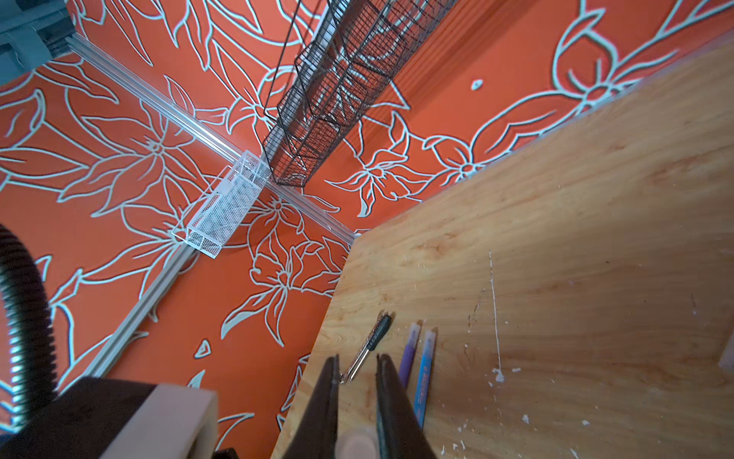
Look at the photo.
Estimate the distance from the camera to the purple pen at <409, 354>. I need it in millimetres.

419

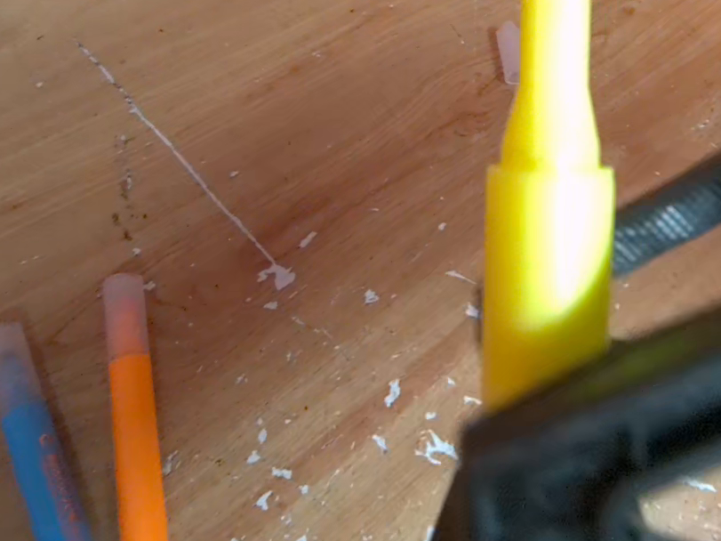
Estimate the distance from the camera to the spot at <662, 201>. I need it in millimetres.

92

